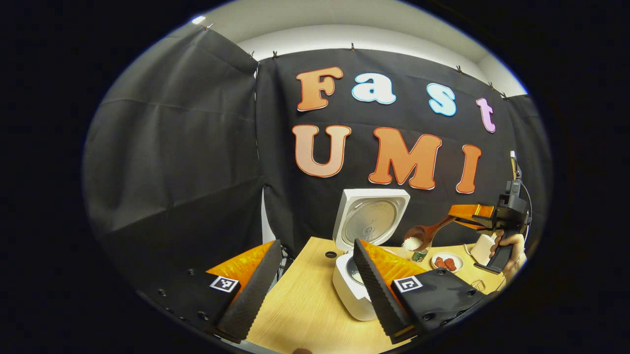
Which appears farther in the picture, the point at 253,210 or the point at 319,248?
the point at 253,210

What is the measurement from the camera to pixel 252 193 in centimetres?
89.8

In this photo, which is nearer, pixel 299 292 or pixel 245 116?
pixel 299 292

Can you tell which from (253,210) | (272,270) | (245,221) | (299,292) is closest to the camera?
(272,270)

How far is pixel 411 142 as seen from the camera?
2.163 ft

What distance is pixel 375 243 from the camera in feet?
1.628

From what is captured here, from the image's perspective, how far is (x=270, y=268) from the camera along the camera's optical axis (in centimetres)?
10.9

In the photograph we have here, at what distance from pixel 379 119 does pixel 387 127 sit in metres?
0.062

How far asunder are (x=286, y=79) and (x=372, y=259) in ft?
3.614

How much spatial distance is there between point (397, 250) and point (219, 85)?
136.2 cm

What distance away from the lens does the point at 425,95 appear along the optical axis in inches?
22.77

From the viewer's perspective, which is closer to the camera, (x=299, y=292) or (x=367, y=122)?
(x=299, y=292)

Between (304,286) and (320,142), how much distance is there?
2.543 feet

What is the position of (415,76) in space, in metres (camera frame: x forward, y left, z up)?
(0.569, -0.570, 0.665)

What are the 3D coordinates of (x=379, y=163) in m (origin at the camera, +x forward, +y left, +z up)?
(0.731, -0.320, 0.085)

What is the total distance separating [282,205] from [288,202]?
0.047m

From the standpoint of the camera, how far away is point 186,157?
0.454 meters

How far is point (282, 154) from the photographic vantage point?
947 mm

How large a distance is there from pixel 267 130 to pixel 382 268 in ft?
3.274

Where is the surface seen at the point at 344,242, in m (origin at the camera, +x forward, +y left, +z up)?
(0.465, -0.096, -0.233)

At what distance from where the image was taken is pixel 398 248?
69.8 centimetres

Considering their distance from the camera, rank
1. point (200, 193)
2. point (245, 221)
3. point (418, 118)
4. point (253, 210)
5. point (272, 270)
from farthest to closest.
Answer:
1. point (253, 210)
2. point (245, 221)
3. point (418, 118)
4. point (200, 193)
5. point (272, 270)

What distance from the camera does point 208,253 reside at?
522 millimetres
